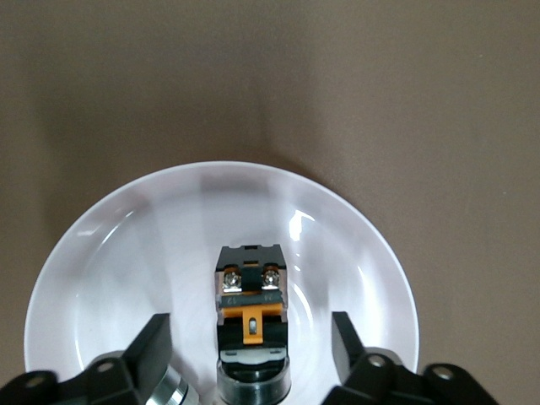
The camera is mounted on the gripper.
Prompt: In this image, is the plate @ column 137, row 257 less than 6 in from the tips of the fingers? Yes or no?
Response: yes

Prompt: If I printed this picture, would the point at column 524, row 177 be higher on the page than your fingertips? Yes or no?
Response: yes

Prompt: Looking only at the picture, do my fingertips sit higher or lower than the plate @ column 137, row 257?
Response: lower

